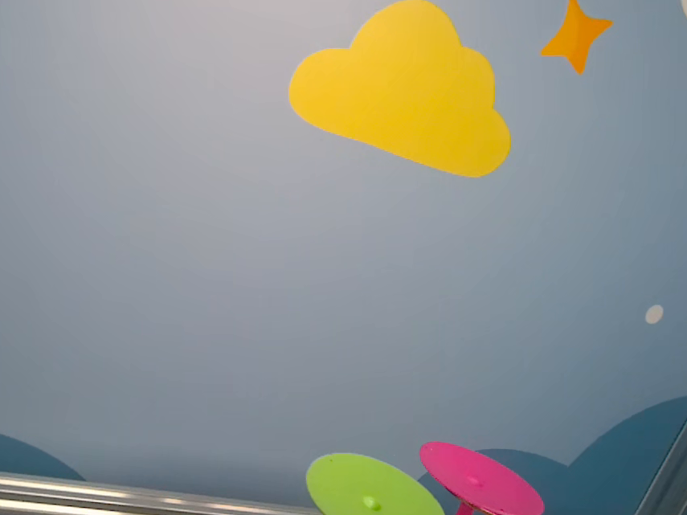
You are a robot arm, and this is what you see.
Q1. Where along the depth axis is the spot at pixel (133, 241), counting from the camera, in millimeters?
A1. 500 mm

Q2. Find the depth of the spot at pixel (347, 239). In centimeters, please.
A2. 59.2 cm

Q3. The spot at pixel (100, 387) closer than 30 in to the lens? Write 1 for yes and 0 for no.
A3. 1

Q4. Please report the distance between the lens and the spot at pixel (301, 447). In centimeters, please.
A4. 63.9 cm

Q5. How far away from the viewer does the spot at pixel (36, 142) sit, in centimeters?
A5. 44.4 cm

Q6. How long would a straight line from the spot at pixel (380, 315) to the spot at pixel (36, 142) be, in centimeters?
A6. 39.6 cm

